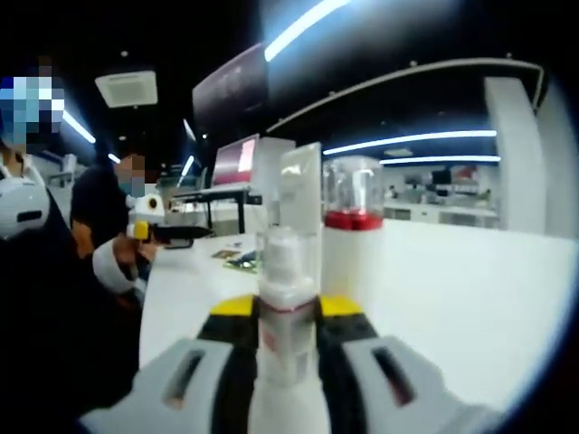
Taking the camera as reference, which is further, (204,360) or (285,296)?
(285,296)

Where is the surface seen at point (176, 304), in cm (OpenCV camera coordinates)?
(-15.5, 12.6, 21.1)

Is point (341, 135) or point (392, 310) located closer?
point (392, 310)

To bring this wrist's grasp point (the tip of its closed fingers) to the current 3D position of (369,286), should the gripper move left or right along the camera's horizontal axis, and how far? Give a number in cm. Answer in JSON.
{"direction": "right", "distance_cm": 4.6}

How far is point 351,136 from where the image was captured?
4594 mm

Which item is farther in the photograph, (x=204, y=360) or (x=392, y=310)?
(x=392, y=310)

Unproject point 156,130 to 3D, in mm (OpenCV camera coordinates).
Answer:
(-2965, -1890, 3211)

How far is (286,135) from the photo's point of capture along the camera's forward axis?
5.09 meters

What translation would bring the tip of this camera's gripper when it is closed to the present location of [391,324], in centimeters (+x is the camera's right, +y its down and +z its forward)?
(10.7, 7.0, 3.8)

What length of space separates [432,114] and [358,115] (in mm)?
1686

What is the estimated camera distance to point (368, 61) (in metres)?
1.76

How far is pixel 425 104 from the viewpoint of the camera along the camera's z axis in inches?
93.28

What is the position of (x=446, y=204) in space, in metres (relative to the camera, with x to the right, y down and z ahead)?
(3.952, -0.237, 3.486)

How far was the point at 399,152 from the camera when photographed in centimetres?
440.8

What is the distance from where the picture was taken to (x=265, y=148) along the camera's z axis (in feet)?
15.59

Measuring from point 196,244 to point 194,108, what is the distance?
91.3 centimetres

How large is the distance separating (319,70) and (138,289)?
10.227 ft

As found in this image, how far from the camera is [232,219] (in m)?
2.08

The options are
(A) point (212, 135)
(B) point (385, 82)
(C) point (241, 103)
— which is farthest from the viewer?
(B) point (385, 82)

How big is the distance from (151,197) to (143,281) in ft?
0.89

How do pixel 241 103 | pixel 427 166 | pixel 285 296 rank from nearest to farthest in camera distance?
pixel 285 296 → pixel 241 103 → pixel 427 166

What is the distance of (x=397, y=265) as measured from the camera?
0.33 metres

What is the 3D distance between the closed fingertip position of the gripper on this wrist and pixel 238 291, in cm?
17.6

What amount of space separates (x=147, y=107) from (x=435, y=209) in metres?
4.68

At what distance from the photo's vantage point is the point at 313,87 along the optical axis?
2689 millimetres

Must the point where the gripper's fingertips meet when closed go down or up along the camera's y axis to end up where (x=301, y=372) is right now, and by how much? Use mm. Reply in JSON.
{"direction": "down", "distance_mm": 58}

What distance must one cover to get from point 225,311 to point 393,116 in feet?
14.49
